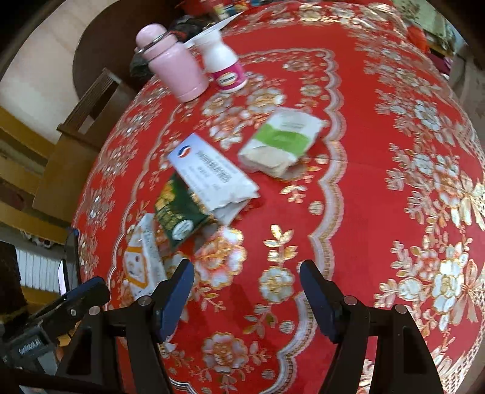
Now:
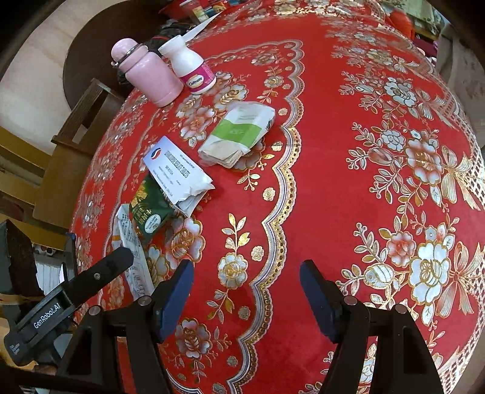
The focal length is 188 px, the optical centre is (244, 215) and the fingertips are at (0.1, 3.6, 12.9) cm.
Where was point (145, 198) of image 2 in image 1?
[173, 200]
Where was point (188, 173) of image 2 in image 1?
[229, 178]
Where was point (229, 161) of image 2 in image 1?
[279, 169]
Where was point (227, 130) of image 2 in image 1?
[271, 136]
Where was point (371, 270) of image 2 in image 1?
[403, 284]
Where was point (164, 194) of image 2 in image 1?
[194, 197]
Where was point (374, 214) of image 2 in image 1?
[408, 232]
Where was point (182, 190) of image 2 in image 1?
[220, 196]
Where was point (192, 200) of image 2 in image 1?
[231, 207]
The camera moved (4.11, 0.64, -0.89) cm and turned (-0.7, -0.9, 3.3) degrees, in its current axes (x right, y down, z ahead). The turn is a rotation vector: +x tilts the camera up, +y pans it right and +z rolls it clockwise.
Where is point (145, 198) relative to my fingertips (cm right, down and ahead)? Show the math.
Same point in image 1: (173, 200)
Lens distortion: too large to triangulate
Estimated depth ~ 19.2 cm
Right of the camera ~ -11.3 cm
Down from the camera ~ -2.0 cm
Offset = (right, down, depth) - fingertips = (-11.3, -2.0, 19.2) - (0.1, 3.6, 12.9) = (-11.4, -5.6, 6.3) cm
Between the fingers? no
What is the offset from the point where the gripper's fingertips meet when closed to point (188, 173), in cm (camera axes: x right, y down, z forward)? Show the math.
Same point in image 1: (229, 178)
Lens distortion: small
With the camera's turn undone = (229, 178) rotated by (0.7, 0.9, -3.3) degrees = (230, 176)
Disparity in x = 230 - 188 = 42 px
Pixels from centre = 230 - 244 = -14 px
Depth = (focal length * move right - pixels from centre * move ahead) / disparity = (188 * 4.11 - (-14) * (-0.89)) / 42 = (772.68 - 12.46) / 42 = 760.22 / 42 = 18.1 cm
Right of the camera ~ -5.6 cm
Down from the camera ~ -4.2 cm
Offset = (right, down, depth) - fingertips = (-5.6, -4.2, 18.1) - (0.1, 3.6, 12.9) = (-5.7, -7.8, 5.2) cm
Between the fingers? no
